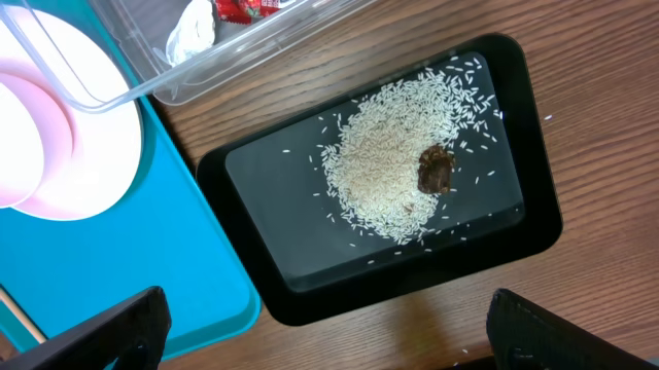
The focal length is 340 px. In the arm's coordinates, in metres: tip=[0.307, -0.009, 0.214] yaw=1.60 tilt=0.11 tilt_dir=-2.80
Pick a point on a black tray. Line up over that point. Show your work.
Black tray: pixel (319, 276)
Where the gripper would land: (336, 145)
Error right in the image ~ -0.016 m
Error up in the image ~ -0.141 m
Image right, in the arm's axes = (cos(yaw), sin(yaw)) = (cos(1.60), sin(1.60)) = (-0.029, 1.000)
Image up, in the arm's axes = (-sin(yaw), cos(yaw)) = (-1.000, -0.029)
Move = error right * image right + error up * image up = -0.016 * (-0.029, 1.000) + (-0.141) * (-1.000, -0.029) = (0.141, -0.012) m
Goal = tip + move = (0.307, -0.009) + (0.141, -0.012) = (0.448, -0.021) m
Distance to move = sqrt(0.141**2 + (-0.012)**2) = 0.142 m
Lined up before the move (within 0.02 m)? 0.142 >= 0.02, so no
